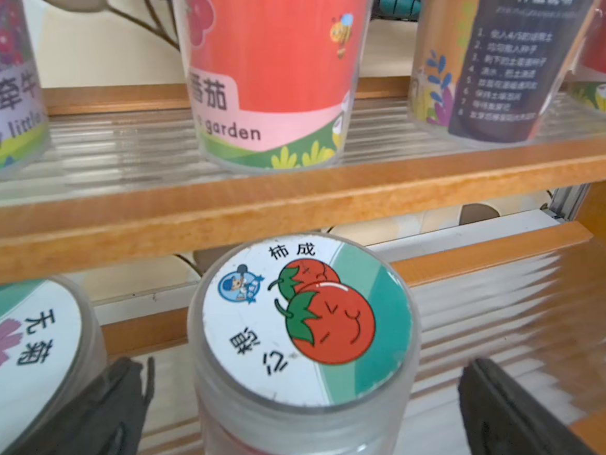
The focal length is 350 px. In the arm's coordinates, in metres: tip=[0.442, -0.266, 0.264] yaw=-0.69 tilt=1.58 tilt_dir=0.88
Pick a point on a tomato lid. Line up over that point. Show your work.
Tomato lid: pixel (303, 327)
Where the gripper would land: (302, 399)
Gap right in the picture ≈ 0.000 m
Gap up in the picture ≈ 0.022 m
Picture right, in the arm's axes = (cos(yaw), sin(yaw)) = (cos(-0.69), sin(-0.69)) = (0.771, -0.637)
Picture up, in the arm's axes = (-sin(yaw), cos(yaw)) = (0.637, 0.771)
Move = gap right × picture right + gap up × picture up = 0.000 × (0.771, -0.637) + 0.022 × (0.637, 0.771) = (0.014, 0.017) m
Goal = tip + move = (0.442, -0.266) + (0.014, 0.017) = (0.456, -0.249) m
Length of the move = √(0.014² + 0.017²) = 0.022 m
Lined up to begin with (within 0.02 m)? 0.022 ≥ 0.02, so no
